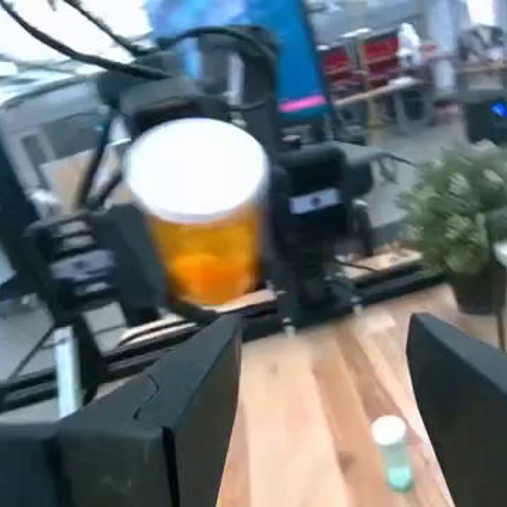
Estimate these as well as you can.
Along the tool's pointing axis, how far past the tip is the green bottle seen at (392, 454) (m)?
about 0.198m
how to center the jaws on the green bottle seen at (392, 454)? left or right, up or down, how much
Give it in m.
right 0.080m; down 0.229m
